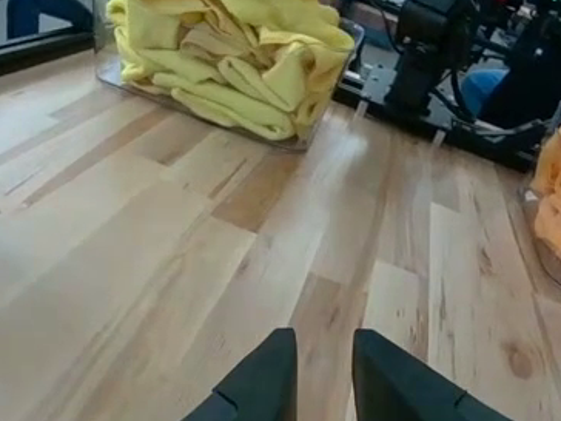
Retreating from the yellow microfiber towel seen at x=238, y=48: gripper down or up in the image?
Down
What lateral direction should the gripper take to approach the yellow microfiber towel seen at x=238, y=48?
Left
